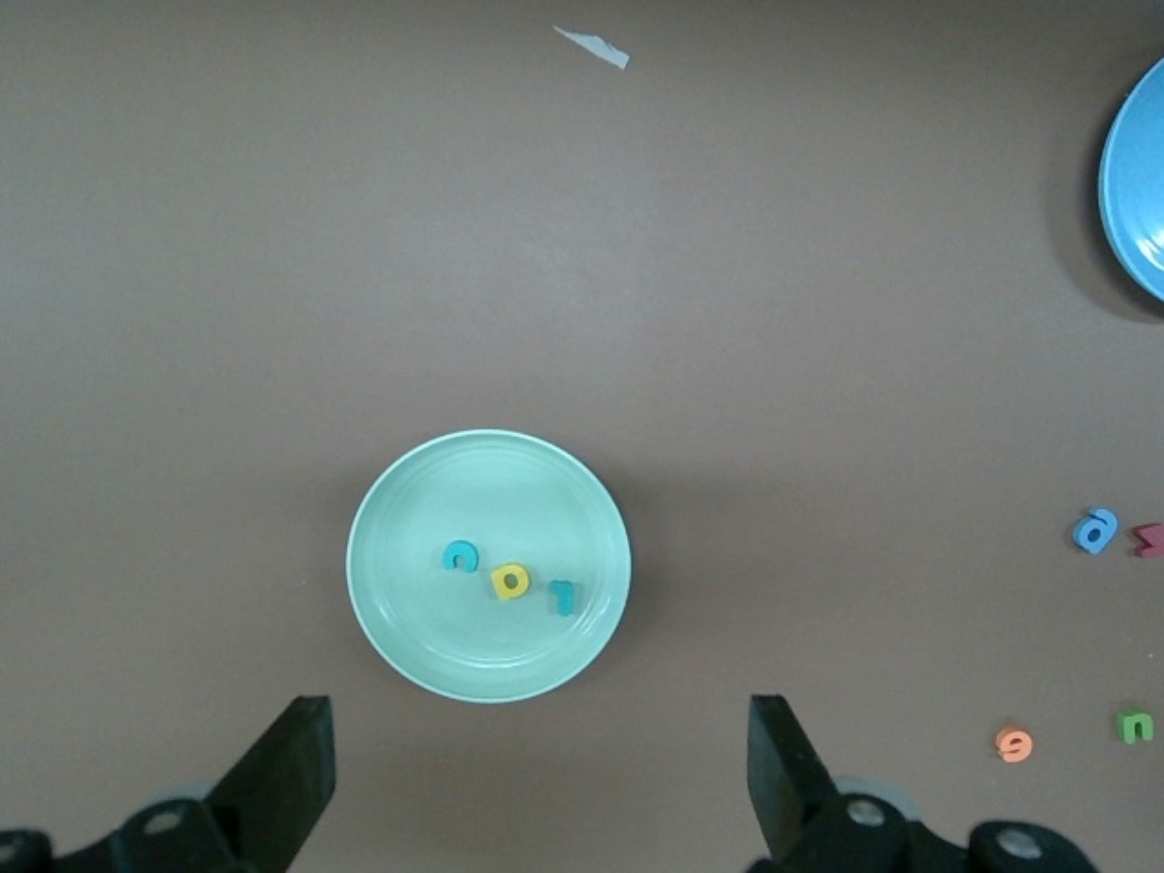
Q: Can I get the width of the plate located at (475, 637)? Use metres.
A: about 0.197 m
Q: Tell me the distance from the viewpoint to the plate located at (475, 637). Use metres.
A: about 0.519 m
